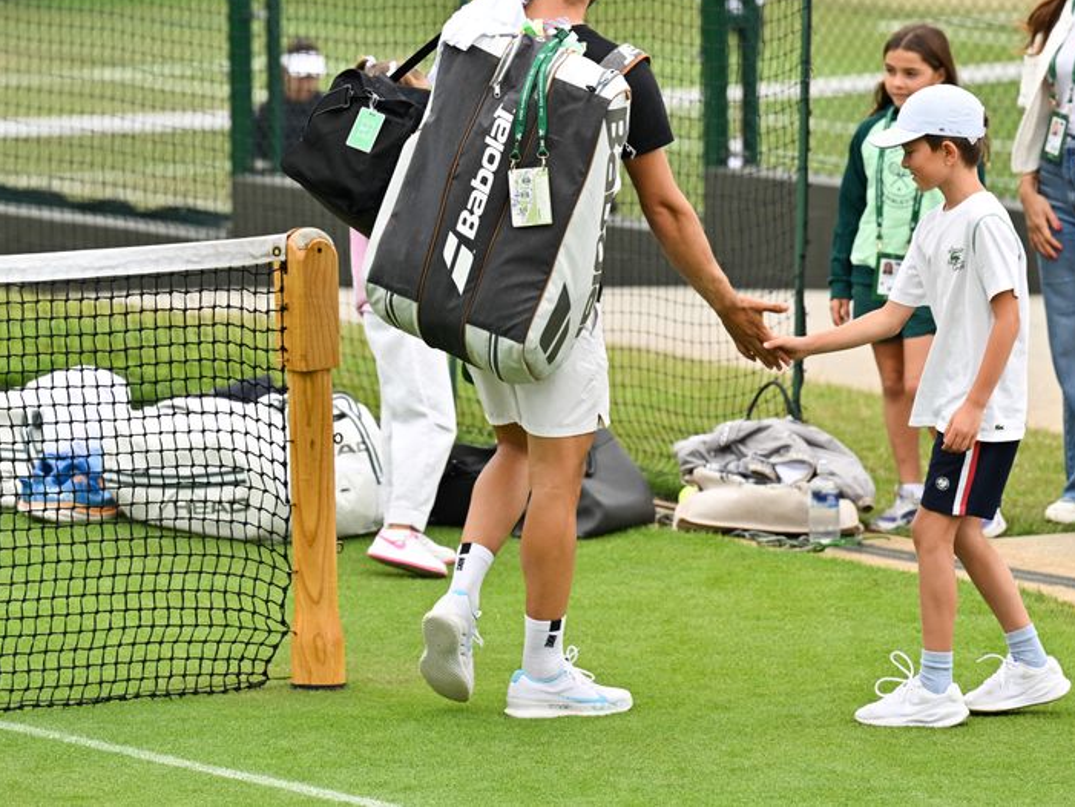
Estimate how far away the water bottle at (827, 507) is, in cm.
1607.8
